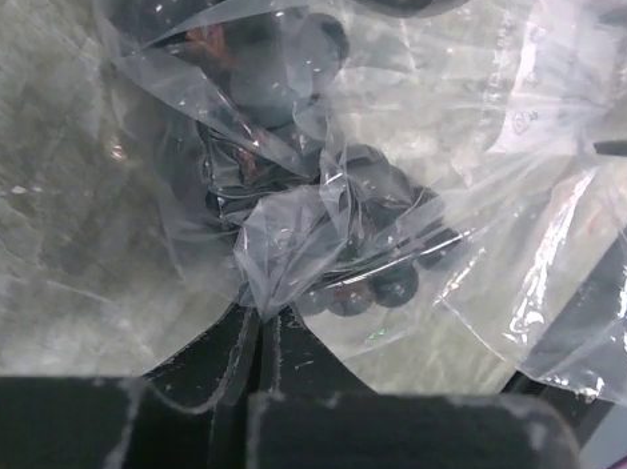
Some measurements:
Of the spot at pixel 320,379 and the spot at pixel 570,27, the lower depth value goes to the spot at pixel 320,379.
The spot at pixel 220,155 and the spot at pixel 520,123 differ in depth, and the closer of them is the spot at pixel 220,155.
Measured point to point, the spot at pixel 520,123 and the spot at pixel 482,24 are 4.6 cm apart.
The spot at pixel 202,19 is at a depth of 13.4 cm.
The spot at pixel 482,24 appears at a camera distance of 19.7 cm.
